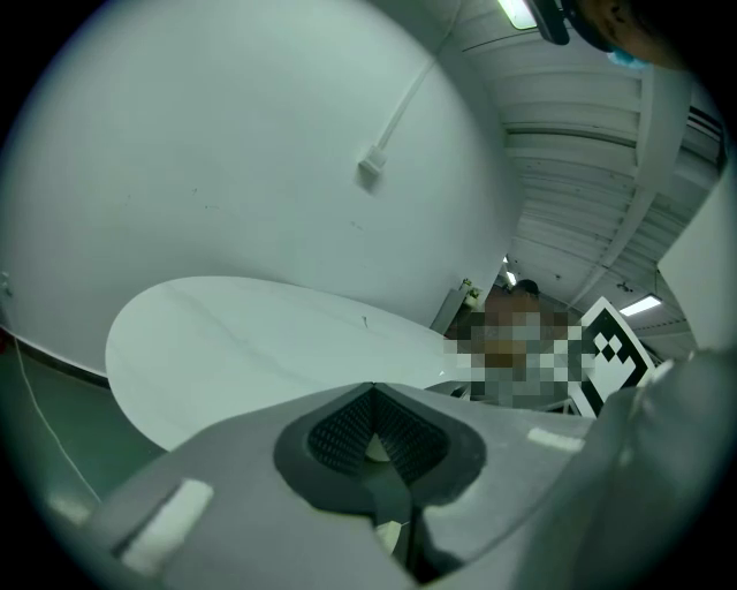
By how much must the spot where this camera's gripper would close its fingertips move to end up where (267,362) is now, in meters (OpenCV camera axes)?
(-0.177, 0.056, 0.148)

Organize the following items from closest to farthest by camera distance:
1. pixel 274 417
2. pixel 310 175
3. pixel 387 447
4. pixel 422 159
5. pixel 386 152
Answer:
pixel 274 417
pixel 387 447
pixel 310 175
pixel 386 152
pixel 422 159

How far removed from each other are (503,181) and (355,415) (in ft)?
6.272

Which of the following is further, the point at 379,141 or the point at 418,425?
the point at 379,141

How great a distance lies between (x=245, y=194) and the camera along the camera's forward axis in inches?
17.11

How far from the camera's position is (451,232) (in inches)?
39.70

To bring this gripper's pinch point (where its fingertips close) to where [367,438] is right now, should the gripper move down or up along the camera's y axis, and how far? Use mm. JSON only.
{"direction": "down", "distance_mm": 37}

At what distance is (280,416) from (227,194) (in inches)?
25.39

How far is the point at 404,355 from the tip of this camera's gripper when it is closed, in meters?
0.423

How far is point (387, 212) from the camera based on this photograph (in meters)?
0.726

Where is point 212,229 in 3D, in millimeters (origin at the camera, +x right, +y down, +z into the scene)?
(-497, -215, 421)

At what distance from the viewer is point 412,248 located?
89.2 cm

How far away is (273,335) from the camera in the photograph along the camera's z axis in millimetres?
327

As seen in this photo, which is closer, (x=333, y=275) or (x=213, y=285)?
(x=213, y=285)

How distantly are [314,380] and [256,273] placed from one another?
478mm

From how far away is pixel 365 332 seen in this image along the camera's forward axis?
1.758 ft

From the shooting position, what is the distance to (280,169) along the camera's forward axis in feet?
1.493

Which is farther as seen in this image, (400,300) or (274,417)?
(400,300)

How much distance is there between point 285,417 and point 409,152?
94.2 cm

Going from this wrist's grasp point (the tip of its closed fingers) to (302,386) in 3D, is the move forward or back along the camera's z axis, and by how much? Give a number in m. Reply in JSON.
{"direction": "forward", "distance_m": 0.138}

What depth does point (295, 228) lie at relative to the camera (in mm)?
567

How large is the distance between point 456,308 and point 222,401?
1.331 meters

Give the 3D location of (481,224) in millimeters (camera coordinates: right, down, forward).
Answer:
(888, -578, 1166)

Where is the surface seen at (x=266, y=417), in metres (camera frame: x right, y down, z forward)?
(-0.046, 0.054, 0.062)

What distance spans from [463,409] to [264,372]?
0.275 meters

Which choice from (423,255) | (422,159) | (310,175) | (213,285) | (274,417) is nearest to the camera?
(274,417)

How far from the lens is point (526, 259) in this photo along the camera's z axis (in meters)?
2.856
